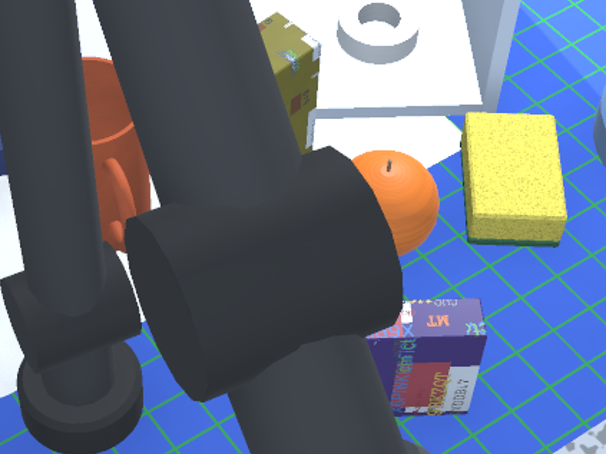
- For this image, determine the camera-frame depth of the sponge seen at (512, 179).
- 1.033 m
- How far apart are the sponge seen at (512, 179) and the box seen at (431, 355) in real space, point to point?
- 0.186 m
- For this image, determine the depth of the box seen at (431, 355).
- 0.896 m
